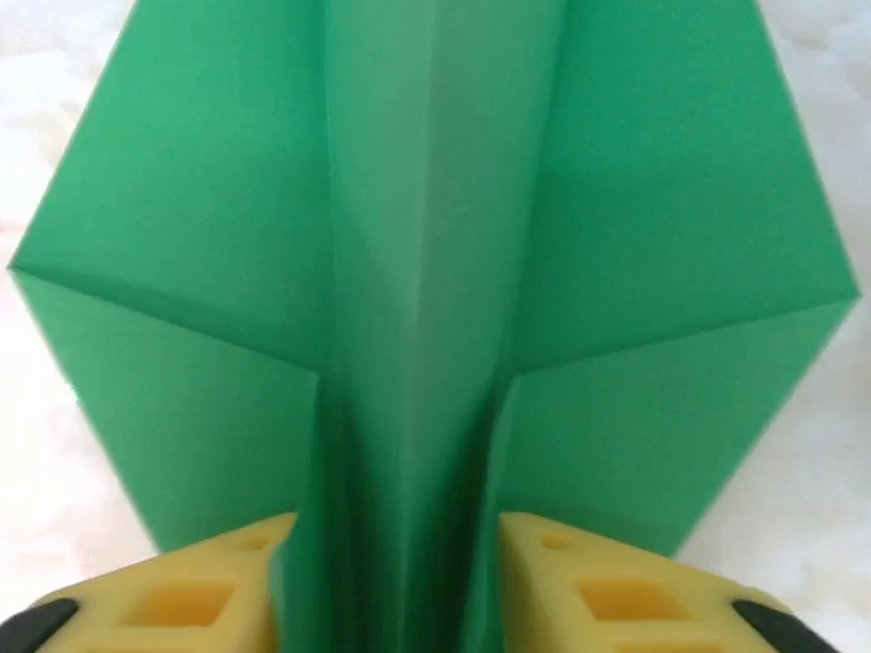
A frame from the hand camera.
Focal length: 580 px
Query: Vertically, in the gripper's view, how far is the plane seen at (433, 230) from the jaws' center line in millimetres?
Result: Up: 49 mm
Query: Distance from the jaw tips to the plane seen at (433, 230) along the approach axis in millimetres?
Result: About 11 mm
